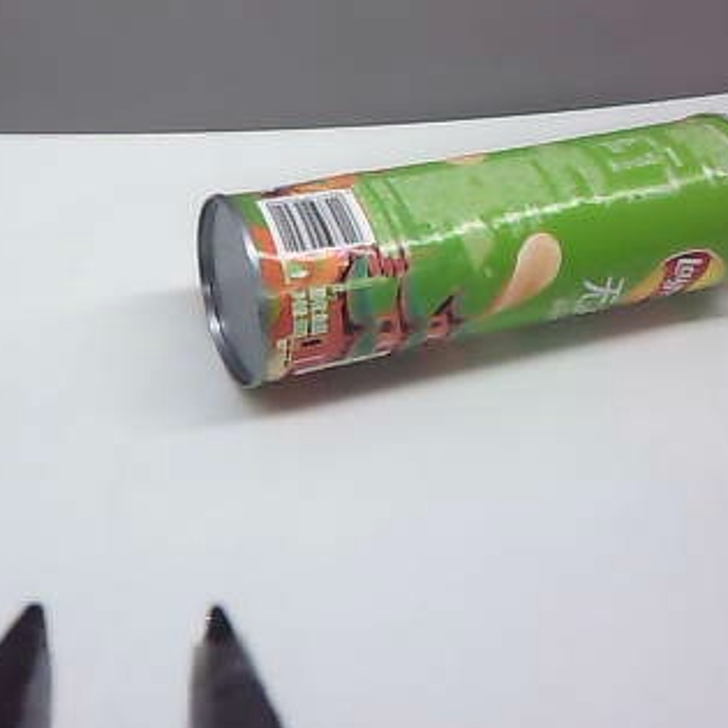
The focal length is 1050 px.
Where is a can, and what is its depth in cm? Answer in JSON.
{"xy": [340, 269], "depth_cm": 32.9}
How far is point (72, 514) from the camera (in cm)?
32.5
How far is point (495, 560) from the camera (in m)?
0.322
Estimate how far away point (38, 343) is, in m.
0.379
